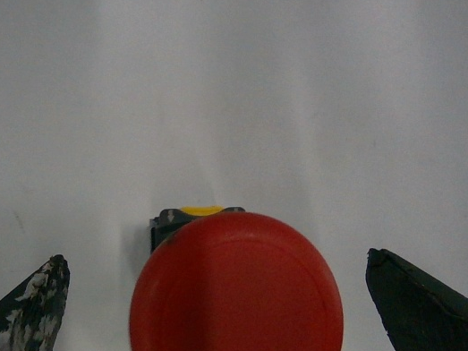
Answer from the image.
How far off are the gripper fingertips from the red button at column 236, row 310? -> 0.034 meters
